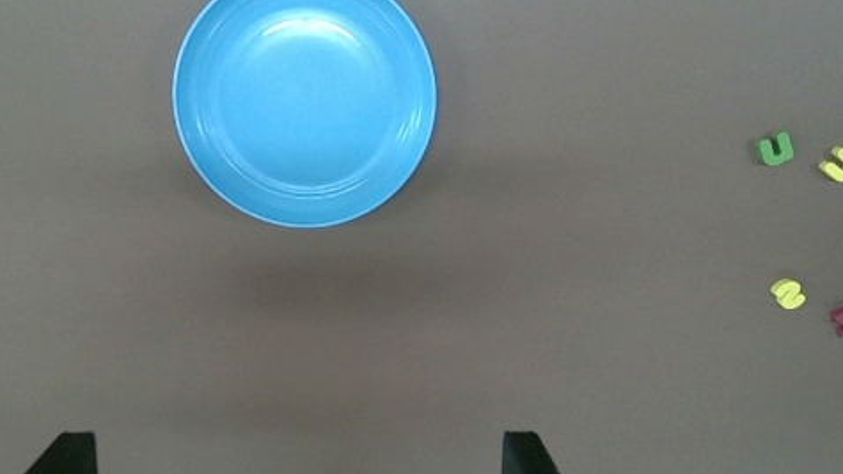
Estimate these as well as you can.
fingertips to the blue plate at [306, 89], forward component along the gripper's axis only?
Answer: Roughly 0.380 meters.
